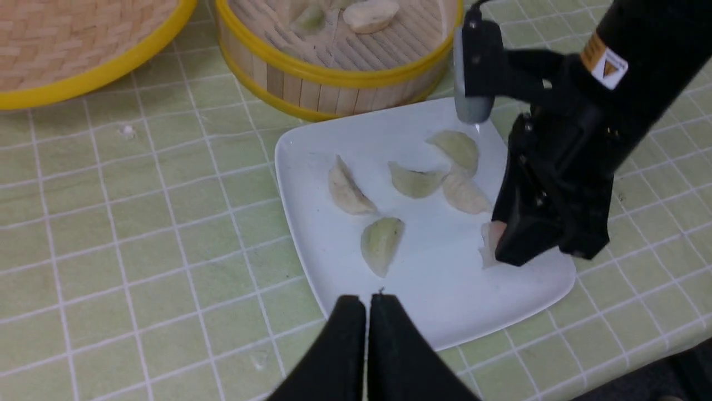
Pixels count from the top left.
Prompt: Looking at this photo, what's the depth of the steamer basket @ (333, 72)?
1: 21.3 cm
2: 45.5 cm
Response: 2

Prompt: farther from camera: the point at (184, 62) or the point at (62, 212)?
1: the point at (184, 62)
2: the point at (62, 212)
Response: 1

Prompt: Give an estimate of the distance between the steamer basket @ (333, 72) and the point at (486, 159).
1: 38.0 cm
2: 83.0 cm
3: 17.4 cm
4: 8.0 cm
Response: 3

Prompt: Estimate the distance from the camera to the plate @ (311, 184).
1: 46.9 cm
2: 24.4 cm
3: 12.7 cm
Response: 1

Prompt: what is distance of the point at (115, 174) to the camera
1: 44.8 cm
2: 63.1 cm
3: 89.1 cm
Response: 1

Prompt: depth from camera for the point at (630, 216)
1: 52.0 cm
2: 24.4 cm
Response: 1

